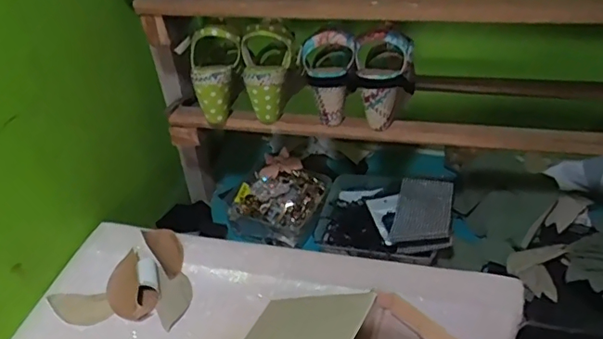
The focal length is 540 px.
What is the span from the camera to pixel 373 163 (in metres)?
1.181

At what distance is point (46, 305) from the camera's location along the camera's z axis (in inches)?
28.15

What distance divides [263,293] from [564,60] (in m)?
0.737

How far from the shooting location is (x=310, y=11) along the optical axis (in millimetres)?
733

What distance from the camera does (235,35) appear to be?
83.2cm

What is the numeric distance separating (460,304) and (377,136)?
273 millimetres

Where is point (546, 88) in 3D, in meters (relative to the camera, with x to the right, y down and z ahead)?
(0.408, -0.135, 0.894)

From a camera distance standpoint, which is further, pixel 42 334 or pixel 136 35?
pixel 136 35

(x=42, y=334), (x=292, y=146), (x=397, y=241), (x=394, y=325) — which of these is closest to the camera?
(x=394, y=325)

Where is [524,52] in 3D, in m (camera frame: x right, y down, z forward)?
(0.425, -0.224, 1.025)

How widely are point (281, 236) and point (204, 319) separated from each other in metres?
0.275

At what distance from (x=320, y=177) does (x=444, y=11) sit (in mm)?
428

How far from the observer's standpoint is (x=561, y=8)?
2.115ft

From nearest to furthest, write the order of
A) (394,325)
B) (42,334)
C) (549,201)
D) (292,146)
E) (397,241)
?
1. (394,325)
2. (42,334)
3. (397,241)
4. (549,201)
5. (292,146)

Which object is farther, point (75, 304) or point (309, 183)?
point (309, 183)

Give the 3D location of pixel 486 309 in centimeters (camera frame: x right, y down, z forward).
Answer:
(23.6, 17.9, 68.6)

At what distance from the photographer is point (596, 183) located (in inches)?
40.50

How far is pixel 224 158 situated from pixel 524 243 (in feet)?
2.036

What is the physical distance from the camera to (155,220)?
1051mm

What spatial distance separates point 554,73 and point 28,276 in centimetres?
103.4

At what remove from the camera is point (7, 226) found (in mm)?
676

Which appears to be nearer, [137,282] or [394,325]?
[394,325]

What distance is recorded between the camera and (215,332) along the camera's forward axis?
683mm
